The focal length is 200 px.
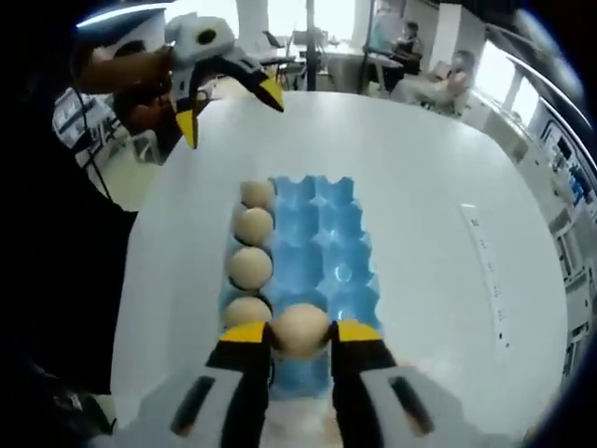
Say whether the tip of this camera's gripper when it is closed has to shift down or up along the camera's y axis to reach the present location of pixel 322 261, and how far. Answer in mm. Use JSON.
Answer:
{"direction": "up", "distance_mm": 26}

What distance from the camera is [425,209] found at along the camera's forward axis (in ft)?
0.79

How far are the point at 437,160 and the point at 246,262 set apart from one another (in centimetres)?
38.2

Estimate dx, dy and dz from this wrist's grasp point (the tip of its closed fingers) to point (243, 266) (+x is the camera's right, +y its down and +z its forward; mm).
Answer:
(-59, -24, 32)

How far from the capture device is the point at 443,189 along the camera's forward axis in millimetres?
261

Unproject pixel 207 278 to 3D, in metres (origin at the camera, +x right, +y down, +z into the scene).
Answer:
(-0.103, 0.055, 0.196)

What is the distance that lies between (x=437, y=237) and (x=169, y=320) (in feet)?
1.16

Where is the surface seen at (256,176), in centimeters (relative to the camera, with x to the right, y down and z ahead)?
(-6.2, -7.4, 26.5)

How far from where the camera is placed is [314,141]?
11.99 inches

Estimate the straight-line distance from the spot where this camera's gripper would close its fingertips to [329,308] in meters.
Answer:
0.04

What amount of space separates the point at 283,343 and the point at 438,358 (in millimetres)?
196

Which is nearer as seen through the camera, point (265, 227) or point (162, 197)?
point (265, 227)

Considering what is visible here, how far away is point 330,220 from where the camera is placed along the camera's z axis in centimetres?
20.4

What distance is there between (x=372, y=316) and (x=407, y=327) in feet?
0.20

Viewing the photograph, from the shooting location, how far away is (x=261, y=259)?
165 mm

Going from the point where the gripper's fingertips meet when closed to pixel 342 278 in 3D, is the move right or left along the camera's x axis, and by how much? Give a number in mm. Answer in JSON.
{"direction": "right", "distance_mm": 28}

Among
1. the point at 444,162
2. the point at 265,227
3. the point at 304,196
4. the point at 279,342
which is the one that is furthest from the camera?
the point at 444,162

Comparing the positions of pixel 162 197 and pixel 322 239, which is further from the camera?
pixel 162 197

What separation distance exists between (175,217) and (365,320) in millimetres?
265

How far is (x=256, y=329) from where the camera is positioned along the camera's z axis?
9.1 cm

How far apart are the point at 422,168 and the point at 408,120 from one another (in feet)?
0.58

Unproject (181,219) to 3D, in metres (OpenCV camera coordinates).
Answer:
(-0.163, -0.013, 0.234)

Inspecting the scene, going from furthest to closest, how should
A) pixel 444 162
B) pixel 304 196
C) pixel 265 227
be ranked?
pixel 444 162
pixel 304 196
pixel 265 227

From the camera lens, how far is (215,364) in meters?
0.06

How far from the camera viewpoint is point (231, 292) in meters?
0.16

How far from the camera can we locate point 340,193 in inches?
8.74

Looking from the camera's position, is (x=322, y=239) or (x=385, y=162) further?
(x=385, y=162)
